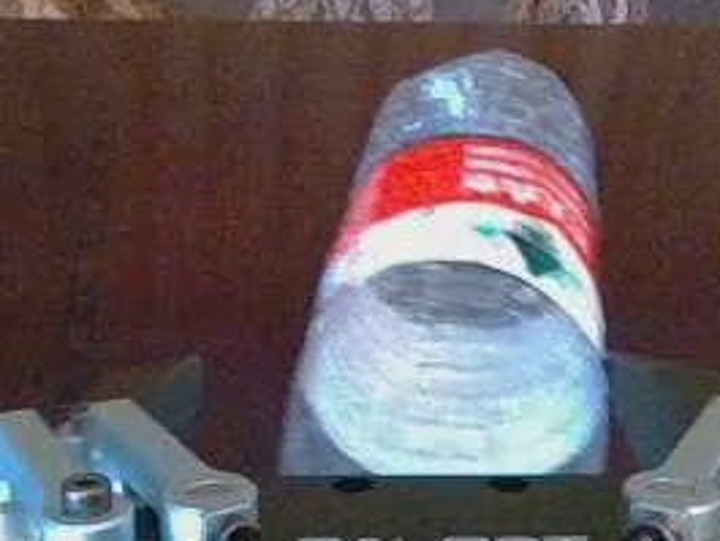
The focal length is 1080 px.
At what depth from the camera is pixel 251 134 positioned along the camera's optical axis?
0.377m

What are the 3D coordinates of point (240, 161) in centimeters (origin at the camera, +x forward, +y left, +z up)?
(36.3, 4.1, 3.7)

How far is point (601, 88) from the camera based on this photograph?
42.7 cm

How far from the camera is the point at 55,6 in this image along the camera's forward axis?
3.929 ft

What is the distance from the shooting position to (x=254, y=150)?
36.8 cm

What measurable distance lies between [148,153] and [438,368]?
0.178 m

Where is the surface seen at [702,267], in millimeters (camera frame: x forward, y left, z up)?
(330, -105, 1)

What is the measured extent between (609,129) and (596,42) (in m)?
0.082

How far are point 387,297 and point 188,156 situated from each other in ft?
0.518

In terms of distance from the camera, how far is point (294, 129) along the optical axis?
1.255 feet

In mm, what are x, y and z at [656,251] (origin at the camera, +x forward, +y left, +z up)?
(335, -92, 6)

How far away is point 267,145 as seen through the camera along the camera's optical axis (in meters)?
0.372

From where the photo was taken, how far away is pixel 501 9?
1408 millimetres

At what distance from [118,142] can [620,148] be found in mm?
179

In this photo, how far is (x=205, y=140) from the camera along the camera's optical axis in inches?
14.68

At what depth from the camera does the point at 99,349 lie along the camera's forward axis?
0.283 meters
